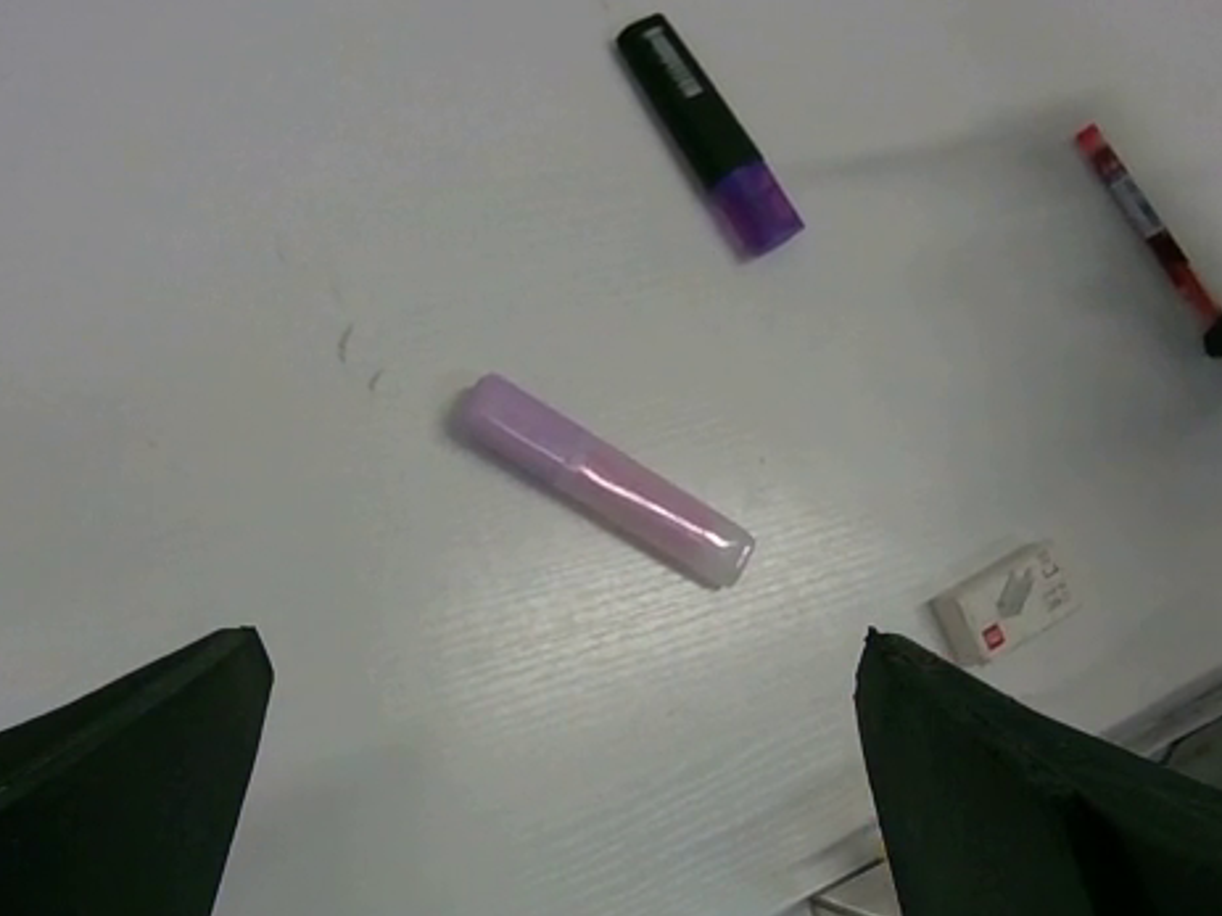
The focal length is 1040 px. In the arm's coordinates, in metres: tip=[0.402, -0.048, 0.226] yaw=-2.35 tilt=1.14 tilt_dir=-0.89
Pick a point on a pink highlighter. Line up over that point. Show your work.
Pink highlighter: pixel (515, 426)
Going straight down, the gripper lands at: (424, 735)
Offset right in the picture ≈ 0.025 m
Offset up in the picture ≈ 0.105 m
Picture right, in the arm's axes = (cos(yaw), sin(yaw)) = (cos(-2.35), sin(-2.35)) = (-0.703, -0.711)
Picture up, in the arm's axes = (-sin(yaw), cos(yaw)) = (0.711, -0.703)
Move = offset right · picture right + offset up · picture up = 0.025 · (-0.703, -0.711) + 0.105 · (0.711, -0.703) = (0.057, -0.092) m
Goal = tip + move = (0.402, -0.048) + (0.057, -0.092) = (0.459, -0.140) m
Distance to move = √(0.057² + (-0.092)²) = 0.108 m
Lined up before the move (within 0.02 m)? 0.108 ≥ 0.02, so no
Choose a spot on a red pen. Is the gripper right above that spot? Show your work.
Red pen: pixel (1091, 141)
Going straight down, the gripper lands at: (424, 735)
Offset right in the picture ≈ 0.294 m
Offset up in the picture ≈ 0.271 m
Picture right, in the arm's axes = (cos(yaw), sin(yaw)) = (cos(-2.35), sin(-2.35)) = (-0.703, -0.711)
Picture up, in the arm's axes = (-sin(yaw), cos(yaw)) = (0.711, -0.703)
Move = offset right · picture right + offset up · picture up = 0.294 · (-0.703, -0.711) + 0.271 · (0.711, -0.703) = (-0.014, -0.400) m
Goal = tip + move = (0.402, -0.048) + (-0.014, -0.400) = (0.388, -0.448) m
Distance to move = √((-0.014)² + (-0.400)²) = 0.400 m
Lined up (within 0.02 m)? 0.400 ≥ 0.02, so no
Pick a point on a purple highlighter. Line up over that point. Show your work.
Purple highlighter: pixel (742, 194)
Going straight down, the gripper lands at: (424, 735)
Offset right in the picture ≈ 0.114 m
Offset up in the picture ≈ 0.209 m
Picture right, in the arm's axes = (cos(yaw), sin(yaw)) = (cos(-2.35), sin(-2.35)) = (-0.703, -0.711)
Picture up, in the arm's axes = (-sin(yaw), cos(yaw)) = (0.711, -0.703)
Move = offset right · picture right + offset up · picture up = 0.114 · (-0.703, -0.711) + 0.209 · (0.711, -0.703) = (0.068, -0.228) m
Goal = tip + move = (0.402, -0.048) + (0.068, -0.228) = (0.470, -0.276) m
Distance to move = √(0.068² + (-0.228)²) = 0.238 m
Lined up before the move (within 0.02 m)? 0.238 ≥ 0.02, so no
